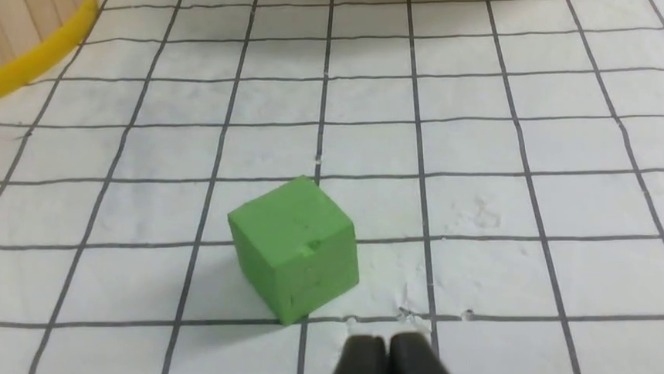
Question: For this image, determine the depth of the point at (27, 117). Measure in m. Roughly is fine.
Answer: Close to 0.37 m.

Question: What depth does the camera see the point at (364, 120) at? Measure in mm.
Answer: Around 354 mm.

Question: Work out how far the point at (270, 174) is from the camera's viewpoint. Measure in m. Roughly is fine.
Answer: Roughly 0.33 m from the viewpoint.

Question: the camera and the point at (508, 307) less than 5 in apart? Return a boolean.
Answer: false

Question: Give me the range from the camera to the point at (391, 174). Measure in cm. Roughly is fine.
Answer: I'd say 32 cm.

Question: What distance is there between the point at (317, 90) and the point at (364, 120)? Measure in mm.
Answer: My estimate is 37 mm.

